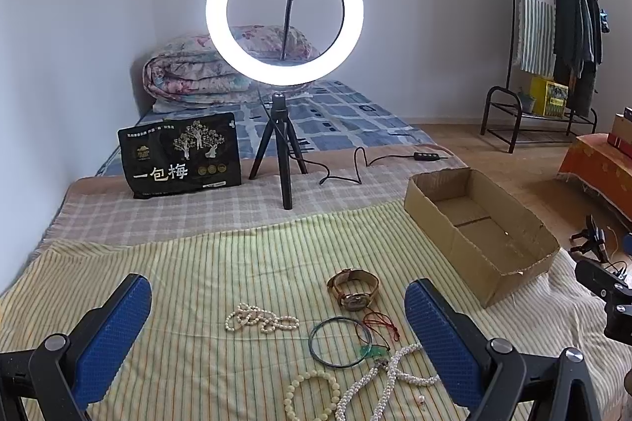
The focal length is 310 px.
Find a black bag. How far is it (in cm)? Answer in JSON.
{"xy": [170, 156], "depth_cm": 56.8}
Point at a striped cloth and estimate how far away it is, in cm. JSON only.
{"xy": [192, 415], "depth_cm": 23.3}
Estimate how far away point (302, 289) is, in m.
0.375
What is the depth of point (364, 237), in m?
0.458
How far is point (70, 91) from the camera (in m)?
0.610
